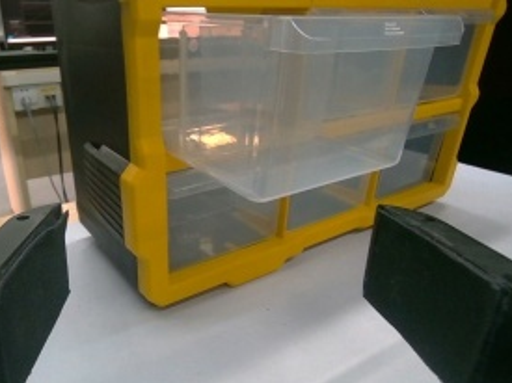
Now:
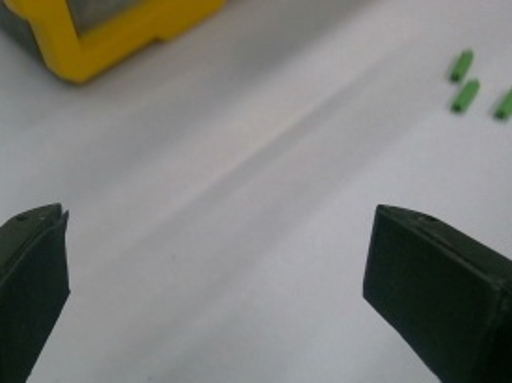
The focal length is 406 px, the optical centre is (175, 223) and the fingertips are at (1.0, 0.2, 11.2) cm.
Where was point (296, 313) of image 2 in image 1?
out of view
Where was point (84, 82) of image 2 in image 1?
[164, 307]
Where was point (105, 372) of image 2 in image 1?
out of view
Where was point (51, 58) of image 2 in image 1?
[144, 285]
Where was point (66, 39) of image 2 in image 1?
[160, 273]
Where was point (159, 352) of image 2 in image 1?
out of view
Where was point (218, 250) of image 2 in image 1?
out of view
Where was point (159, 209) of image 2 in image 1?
out of view
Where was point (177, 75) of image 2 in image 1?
[240, 315]
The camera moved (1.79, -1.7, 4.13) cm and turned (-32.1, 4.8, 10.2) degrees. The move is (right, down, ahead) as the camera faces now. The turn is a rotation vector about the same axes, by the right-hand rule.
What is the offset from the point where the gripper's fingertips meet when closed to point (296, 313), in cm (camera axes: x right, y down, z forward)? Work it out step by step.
Same point in image 1: out of view, so can't triangulate
Estimated depth: about 16.6 cm
Right of the camera = (x - centre x) * depth / focal length = (296 - 175) * 16.6 / 406 = 4.9 cm
Down from the camera = (y - centre y) * depth / focal length = (313 - 223) * 16.6 / 406 = 3.7 cm
From the fingertips = (right, down, depth) - fingertips = (4.9, 3.7, 16.6) - (1.0, 0.2, 11.2) = (3.9, 3.5, 5.4) cm
Would closing now pinch that exact spot? no
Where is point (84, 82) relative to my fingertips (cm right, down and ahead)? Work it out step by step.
Same point in image 1: (164, 307)
Lens distortion: small
Corrected for the turn = (164, 307) rotated by (32.1, -4.8, -10.2) degrees = (122, 77)
Shift in x = 122 - 84 = 38 px
Pixels from centre = 122 - 175 = -53 px
Depth = (focal length * move right - pixels from centre * move ahead) / shift = (406 * 1.79 - (-53) * 4.13) / 38 = (726.74 - (-218.89)) / 38 = 945.63 / 38 = 24.9 cm
Right of the camera = (x - centre x) * depth / focal length = (84 - 175) * 24.9 / 406 = -5.6 cm
Down from the camera = (y - centre y) * depth / focal length = (82 - 223) * 24.9 / 406 = -8.6 cm
From the fingertips = (right, down, depth) - fingertips = (-5.6, -8.6, 24.9) - (1.0, 0.2, 11.2) = (-6.6, -8.8, 13.7) cm
Would closing now pinch that exact spot? no
